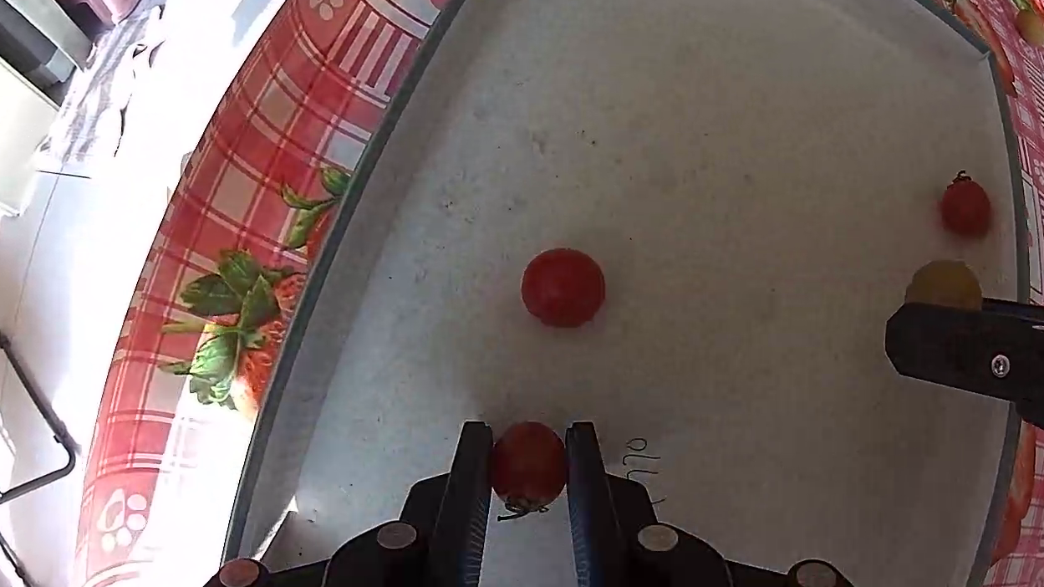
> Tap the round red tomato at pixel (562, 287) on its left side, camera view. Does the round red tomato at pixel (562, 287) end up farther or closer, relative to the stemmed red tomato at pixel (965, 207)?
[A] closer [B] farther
[A] closer
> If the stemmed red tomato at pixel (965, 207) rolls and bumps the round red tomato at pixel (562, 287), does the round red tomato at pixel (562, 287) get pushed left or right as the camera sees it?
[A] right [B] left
[B] left
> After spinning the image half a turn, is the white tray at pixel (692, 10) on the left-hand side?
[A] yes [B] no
[A] yes
